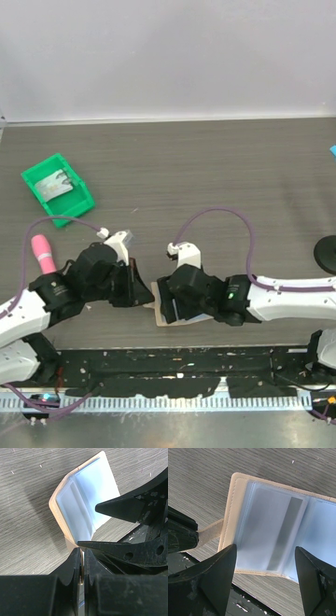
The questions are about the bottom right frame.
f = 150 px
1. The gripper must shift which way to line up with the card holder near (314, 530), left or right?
Right
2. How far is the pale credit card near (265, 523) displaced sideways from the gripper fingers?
0.1 cm right
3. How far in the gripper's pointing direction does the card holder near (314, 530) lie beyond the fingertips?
1.8 cm
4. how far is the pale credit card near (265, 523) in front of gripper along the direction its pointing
1.9 cm
